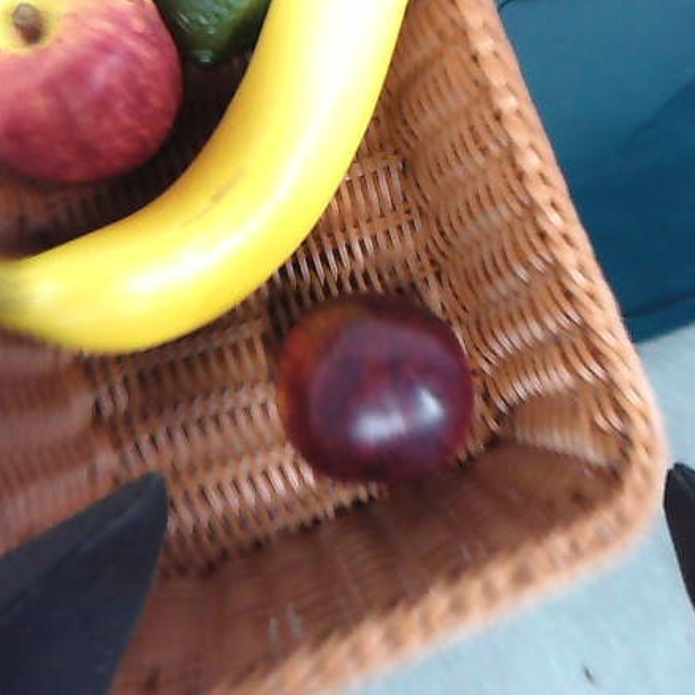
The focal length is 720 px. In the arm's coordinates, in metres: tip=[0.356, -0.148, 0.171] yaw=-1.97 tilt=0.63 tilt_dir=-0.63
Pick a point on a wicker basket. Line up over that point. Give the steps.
Wicker basket: at (565, 315)
Going straight down, the gripper lands at: (373, 493)
Offset right in the image ≈ 0.061 m
Offset up in the image ≈ 0.055 m
Image right, in the arm's axes = (cos(yaw), sin(yaw)) = (cos(-1.97), sin(-1.97)) = (-0.389, -0.921)
Image up, in the arm's axes = (-sin(yaw), cos(yaw)) = (0.921, -0.389)
Move = offset right * image right + offset up * image up = 0.061 * (-0.389, -0.921) + 0.055 * (0.921, -0.389) = (0.027, -0.078) m
Target = tip + move = (0.356, -0.148) + (0.027, -0.078) = (0.383, -0.226) m
Distance to move = sqrt(0.027^2 + (-0.078)^2) = 0.083 m
Lined up before the move (within 0.02 m)? 0.083 >= 0.02, so no
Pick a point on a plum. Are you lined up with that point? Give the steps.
Plum: at (372, 388)
Going straight down, the gripper lands at: (373, 493)
Offset right in the image ≈ -0.002 m
Offset up in the image ≈ 0.028 m
Image right, in the arm's axes = (cos(yaw), sin(yaw)) = (cos(-1.97), sin(-1.97)) = (-0.389, -0.921)
Image up, in the arm's axes = (-sin(yaw), cos(yaw)) = (0.921, -0.389)
Move = offset right * image right + offset up * image up = -0.002 * (-0.389, -0.921) + 0.028 * (0.921, -0.389) = (0.027, -0.009) m
Target = tip + move = (0.356, -0.148) + (0.027, -0.009) = (0.383, -0.157) m
Distance to move = sqrt(0.027^2 + (-0.009)^2) = 0.028 m
Lined up (within 0.02 m)? 0.028 >= 0.02, so no
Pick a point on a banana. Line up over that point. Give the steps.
Banana: at (216, 206)
Going straight down, the gripper lands at: (373, 493)
Offset right in the image ≈ -0.050 m
Offset up in the image ≈ 0.085 m
Image right, in the arm's axes = (cos(yaw), sin(yaw)) = (cos(-1.97), sin(-1.97)) = (-0.389, -0.921)
Image up, in the arm's axes = (-sin(yaw), cos(yaw)) = (0.921, -0.389)
Move = offset right * image right + offset up * image up = -0.050 * (-0.389, -0.921) + 0.085 * (0.921, -0.389) = (0.098, 0.013) m
Target = tip + move = (0.356, -0.148) + (0.098, 0.013) = (0.454, -0.135) m
Distance to move = sqrt(0.098^2 + 0.013^2) = 0.099 m
Lined up before the move (within 0.02 m)? 0.099 >= 0.02, so no
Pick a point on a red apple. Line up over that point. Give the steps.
Red apple: at (43, 54)
Going straight down, the gripper lands at: (373, 493)
Offset right in the image ≈ -0.094 m
Offset up in the image ≈ 0.117 m
Image right, in the arm's axes = (cos(yaw), sin(yaw)) = (cos(-1.97), sin(-1.97)) = (-0.389, -0.921)
Image up, in the arm's axes = (-sin(yaw), cos(yaw)) = (0.921, -0.389)
Move = offset right * image right + offset up * image up = -0.094 * (-0.389, -0.921) + 0.117 * (0.921, -0.389) = (0.144, 0.041) m
Target = tip + move = (0.356, -0.148) + (0.144, 0.041) = (0.500, -0.107) m
Distance to move = sqrt(0.144^2 + 0.041^2) = 0.150 m
Lined up before the move (within 0.02 m)? 0.150 >= 0.02, so no
